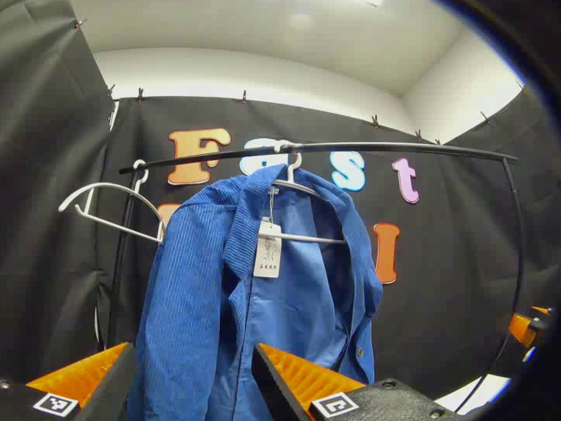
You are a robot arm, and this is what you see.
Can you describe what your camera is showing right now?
A blue corduroy shirt or jacket hangs on a white hanger from a black rail, with an empty white hanger beside it and colourful letters on a dark backdrop behind, above my orange-padded gripper fingers.
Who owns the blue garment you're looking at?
I can't tell who owns it from a photo.
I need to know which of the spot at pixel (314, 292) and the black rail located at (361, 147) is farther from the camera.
the black rail located at (361, 147)
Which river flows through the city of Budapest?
The Danube flows through Budapest.
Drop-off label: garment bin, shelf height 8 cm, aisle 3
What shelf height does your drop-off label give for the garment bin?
8 cm
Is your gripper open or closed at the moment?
It's open.
